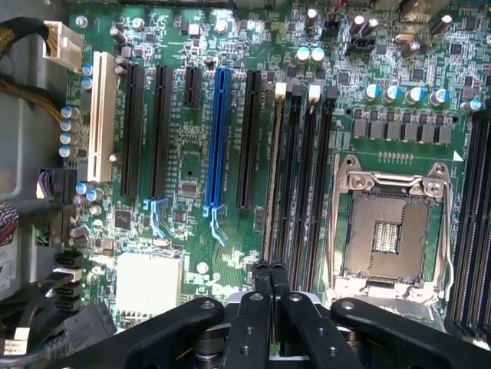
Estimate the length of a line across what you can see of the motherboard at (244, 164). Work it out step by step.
Real size ≈ 27.3 cm
Opposite edges: (65, 164), (465, 165)
Size in pixels = √((465 − 65)² + (165 − 164)²) = 400 px
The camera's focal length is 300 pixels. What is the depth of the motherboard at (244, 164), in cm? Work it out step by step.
Depth = focal length × real size / size in pixels = 300 × 27.3 / 400 = 20.5 cm
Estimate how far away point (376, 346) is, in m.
0.093
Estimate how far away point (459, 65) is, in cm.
18.8
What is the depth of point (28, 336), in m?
0.180
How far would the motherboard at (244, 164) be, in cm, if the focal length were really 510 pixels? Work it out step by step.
Depth = focal length × real size / size in pixels = 510 × 27.3 / 400 = 34.8 cm
